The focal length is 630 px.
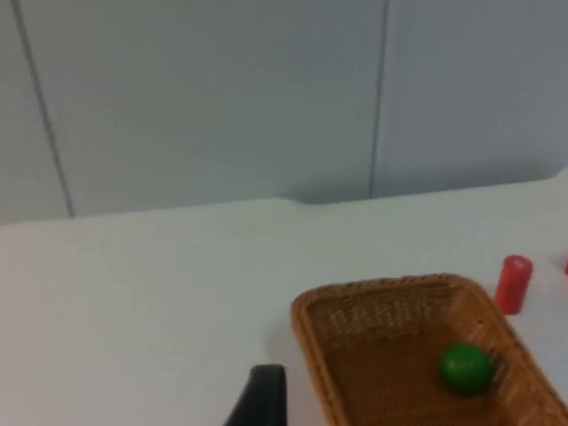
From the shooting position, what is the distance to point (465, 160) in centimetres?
91.1

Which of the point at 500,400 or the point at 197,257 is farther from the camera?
the point at 197,257

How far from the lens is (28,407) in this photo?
1.878 feet

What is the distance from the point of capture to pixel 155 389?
0.59 metres

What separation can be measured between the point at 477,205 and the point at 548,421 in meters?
0.41

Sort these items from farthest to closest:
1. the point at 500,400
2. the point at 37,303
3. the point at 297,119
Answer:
the point at 297,119, the point at 37,303, the point at 500,400

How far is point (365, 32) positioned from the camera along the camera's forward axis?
76.9 cm

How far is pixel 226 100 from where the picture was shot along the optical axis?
789mm

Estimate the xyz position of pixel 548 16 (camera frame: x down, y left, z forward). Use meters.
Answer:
(-0.242, -0.325, 0.799)

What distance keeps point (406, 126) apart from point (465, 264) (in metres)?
0.21

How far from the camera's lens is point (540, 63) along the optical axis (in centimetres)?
83.6

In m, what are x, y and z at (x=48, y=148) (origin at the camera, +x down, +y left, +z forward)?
(-0.080, 0.291, 0.786)

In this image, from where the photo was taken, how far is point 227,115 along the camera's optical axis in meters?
0.80

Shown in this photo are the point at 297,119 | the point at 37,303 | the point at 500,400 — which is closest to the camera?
the point at 500,400

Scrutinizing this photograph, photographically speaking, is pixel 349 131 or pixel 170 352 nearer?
pixel 170 352

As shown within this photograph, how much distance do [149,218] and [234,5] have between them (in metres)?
0.29

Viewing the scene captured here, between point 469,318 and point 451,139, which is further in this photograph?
point 451,139

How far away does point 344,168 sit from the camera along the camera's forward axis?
874 mm

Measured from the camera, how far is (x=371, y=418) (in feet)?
1.81

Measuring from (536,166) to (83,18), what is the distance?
0.65 metres

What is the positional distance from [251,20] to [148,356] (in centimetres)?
39.2

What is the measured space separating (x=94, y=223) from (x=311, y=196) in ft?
0.97

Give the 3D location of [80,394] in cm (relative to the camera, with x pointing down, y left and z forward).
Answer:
(16.9, 18.9, 58.6)
